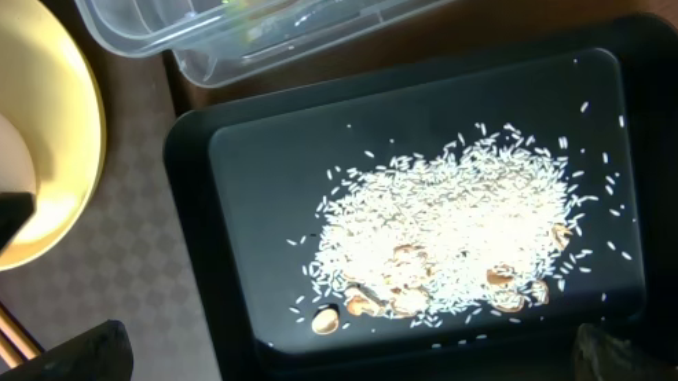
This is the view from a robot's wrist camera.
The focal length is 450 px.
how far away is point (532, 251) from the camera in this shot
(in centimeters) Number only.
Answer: 26.6
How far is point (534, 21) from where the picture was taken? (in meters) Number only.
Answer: 0.253
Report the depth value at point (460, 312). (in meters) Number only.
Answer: 0.277
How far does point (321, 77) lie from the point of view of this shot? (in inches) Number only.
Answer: 10.5
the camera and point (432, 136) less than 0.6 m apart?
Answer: Yep.
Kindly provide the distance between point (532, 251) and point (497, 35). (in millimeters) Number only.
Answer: 129
